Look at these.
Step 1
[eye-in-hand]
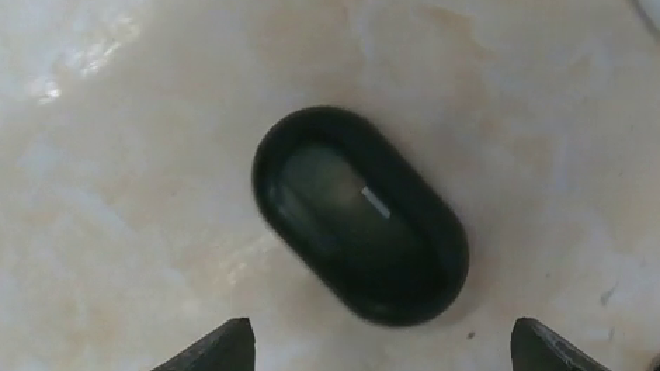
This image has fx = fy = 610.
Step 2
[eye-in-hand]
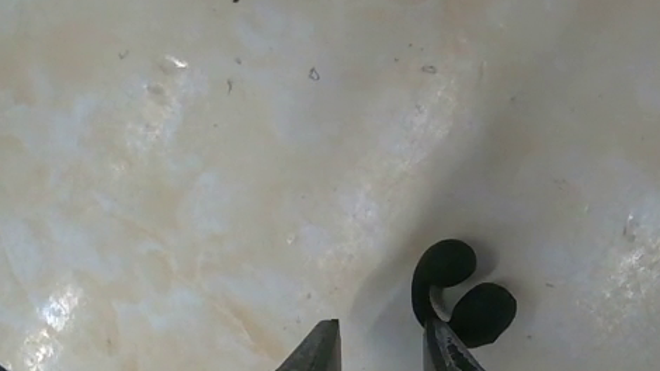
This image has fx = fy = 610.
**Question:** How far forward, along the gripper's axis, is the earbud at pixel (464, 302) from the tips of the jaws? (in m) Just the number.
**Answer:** 0.008

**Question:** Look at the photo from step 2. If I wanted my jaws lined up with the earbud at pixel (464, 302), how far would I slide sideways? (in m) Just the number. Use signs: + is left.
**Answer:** -0.020

